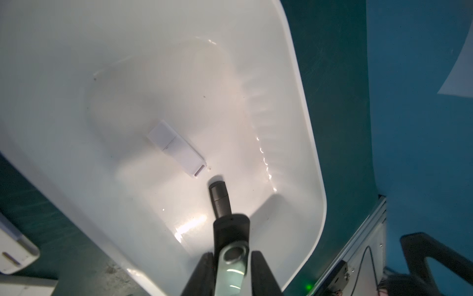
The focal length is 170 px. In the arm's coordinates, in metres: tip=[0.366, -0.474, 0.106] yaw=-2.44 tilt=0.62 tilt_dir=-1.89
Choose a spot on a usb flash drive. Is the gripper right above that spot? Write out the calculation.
Usb flash drive: at (230, 228)
Where the gripper would land: (234, 247)
Error right in the image ~ -0.007 m
Error up in the image ~ 0.018 m
Image right, in the arm's axes = (cos(yaw), sin(yaw)) = (cos(-2.44), sin(-2.44)) = (-0.764, -0.645)
Image up, in the arm's axes = (-sin(yaw), cos(yaw)) = (0.645, -0.764)
Move = error right * image right + error up * image up = -0.007 * (-0.764, -0.645) + 0.018 * (0.645, -0.764) = (0.017, -0.009) m
Goal = tip + move = (0.366, -0.474) + (0.017, -0.009) = (0.383, -0.483) m
Distance to move = sqrt(0.017**2 + (-0.009)**2) = 0.019 m
Lined up (within 0.02 m)? 0.019 < 0.02, so yes
